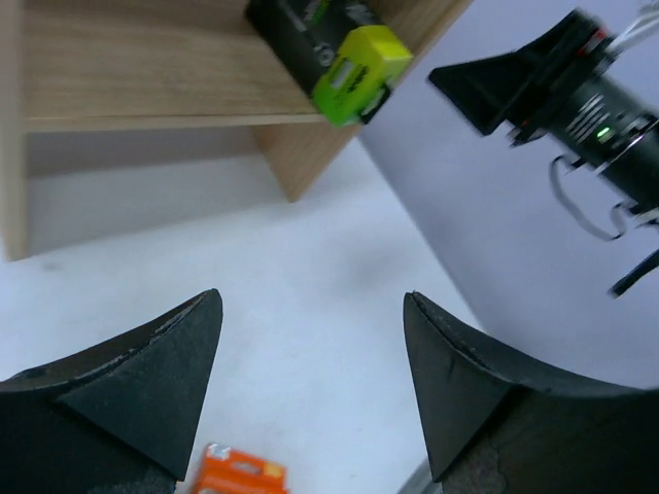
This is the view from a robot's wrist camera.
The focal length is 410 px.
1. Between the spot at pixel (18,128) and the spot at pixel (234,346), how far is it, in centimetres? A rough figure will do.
32cm
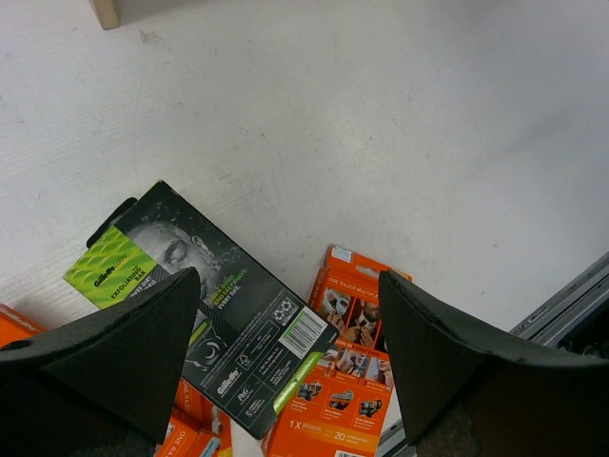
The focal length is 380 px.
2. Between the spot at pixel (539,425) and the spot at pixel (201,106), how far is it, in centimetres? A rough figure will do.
35cm
